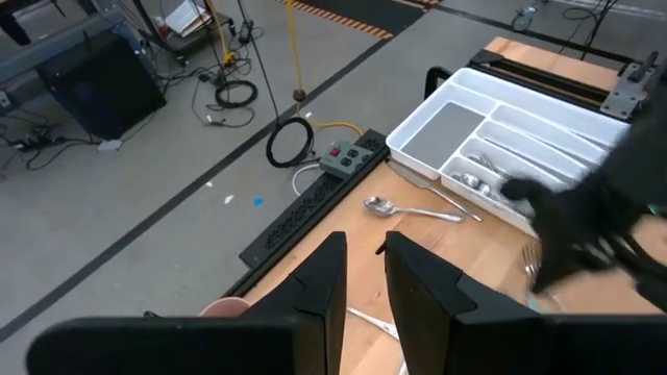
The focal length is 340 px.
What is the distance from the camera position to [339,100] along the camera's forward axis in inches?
83.60

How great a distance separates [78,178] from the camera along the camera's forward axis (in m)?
1.995

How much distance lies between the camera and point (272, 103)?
2188mm

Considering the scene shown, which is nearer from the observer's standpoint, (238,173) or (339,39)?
(238,173)

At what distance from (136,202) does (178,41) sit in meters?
1.426

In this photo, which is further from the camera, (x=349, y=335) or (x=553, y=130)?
(x=553, y=130)

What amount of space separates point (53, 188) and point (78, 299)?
842 mm

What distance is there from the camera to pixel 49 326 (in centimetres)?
146.4

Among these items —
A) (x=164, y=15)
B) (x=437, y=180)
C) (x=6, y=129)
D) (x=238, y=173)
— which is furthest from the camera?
(x=164, y=15)

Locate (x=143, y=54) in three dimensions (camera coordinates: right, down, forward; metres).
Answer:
(-1.240, -0.876, 2.146)

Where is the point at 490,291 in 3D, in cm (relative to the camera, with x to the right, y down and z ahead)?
(3.0, 2.0, 6.6)

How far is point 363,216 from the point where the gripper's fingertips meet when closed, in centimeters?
51.7

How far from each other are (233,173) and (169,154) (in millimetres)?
482

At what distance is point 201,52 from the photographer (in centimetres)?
265.3

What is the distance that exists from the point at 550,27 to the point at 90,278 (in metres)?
3.119

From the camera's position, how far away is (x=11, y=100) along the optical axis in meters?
2.027

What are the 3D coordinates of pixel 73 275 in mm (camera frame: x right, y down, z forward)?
(-1263, 406, 1603)

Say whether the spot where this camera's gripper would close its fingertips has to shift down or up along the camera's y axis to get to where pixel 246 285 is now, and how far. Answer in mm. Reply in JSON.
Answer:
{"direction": "down", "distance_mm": 138}

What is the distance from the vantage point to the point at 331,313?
0.064 meters

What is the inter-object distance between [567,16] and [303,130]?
6.681 ft

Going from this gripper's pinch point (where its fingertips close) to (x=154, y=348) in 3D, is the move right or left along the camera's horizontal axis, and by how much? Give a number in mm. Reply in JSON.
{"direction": "left", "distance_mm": 29}

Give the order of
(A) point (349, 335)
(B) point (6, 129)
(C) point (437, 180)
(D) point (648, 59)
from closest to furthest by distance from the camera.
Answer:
1. (A) point (349, 335)
2. (C) point (437, 180)
3. (D) point (648, 59)
4. (B) point (6, 129)

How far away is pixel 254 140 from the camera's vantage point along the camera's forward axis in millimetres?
2008

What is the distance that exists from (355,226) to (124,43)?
209.6 cm

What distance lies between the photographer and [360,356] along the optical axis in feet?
1.594

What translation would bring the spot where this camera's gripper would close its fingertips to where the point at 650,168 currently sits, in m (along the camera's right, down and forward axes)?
(0.210, -0.035, 0.124)

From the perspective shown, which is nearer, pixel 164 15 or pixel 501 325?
pixel 501 325
